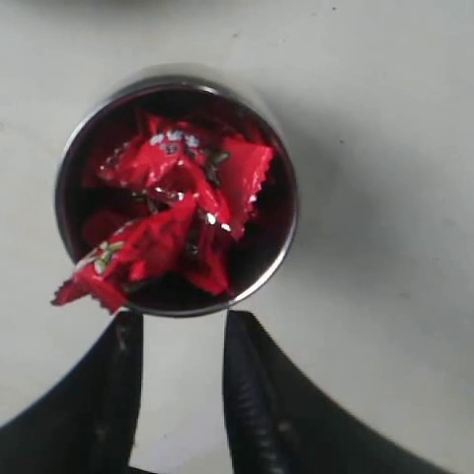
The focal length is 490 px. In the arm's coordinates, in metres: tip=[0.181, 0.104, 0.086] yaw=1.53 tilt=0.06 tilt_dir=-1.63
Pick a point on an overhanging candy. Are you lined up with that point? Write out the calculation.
Overhanging candy: pixel (96, 281)
Where the gripper would land: (188, 315)
Error right in the picture ≈ -0.023 m
Error up in the picture ≈ 0.015 m
Picture right, in the arm's axes = (cos(yaw), sin(yaw)) = (cos(1.53), sin(1.53)) = (0.041, 0.999)
Picture up, in the arm's axes = (-sin(yaw), cos(yaw)) = (-0.999, 0.041)
Move = error right · picture right + error up · picture up = -0.023 · (0.041, 0.999) + 0.015 · (-0.999, 0.041) = (-0.016, -0.022) m
New position = tip + move = (0.181, 0.104) + (-0.016, -0.022) = (0.165, 0.082) m
Distance to move = √((-0.016)² + (-0.022)²) = 0.027 m
Lined up (within 0.02 m)? 0.027 ≥ 0.02, so no
